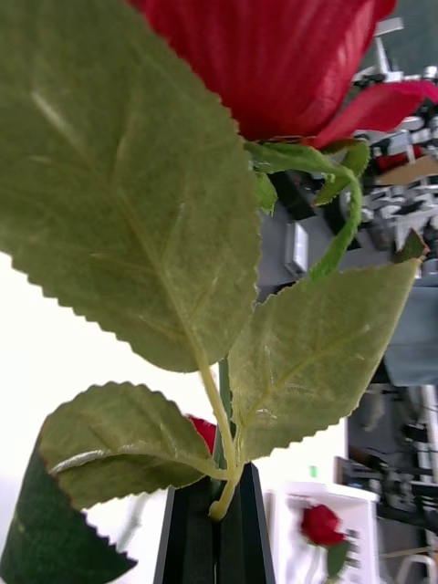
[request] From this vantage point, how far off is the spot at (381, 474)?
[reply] 1.093 metres
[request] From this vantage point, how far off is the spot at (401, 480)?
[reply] 1.076 metres
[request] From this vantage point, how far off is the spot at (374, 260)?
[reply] 4.852 metres
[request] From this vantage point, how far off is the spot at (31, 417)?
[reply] 0.346 metres
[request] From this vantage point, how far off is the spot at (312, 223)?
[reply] 3.319 metres
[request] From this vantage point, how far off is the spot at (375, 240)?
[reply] 5.080 metres
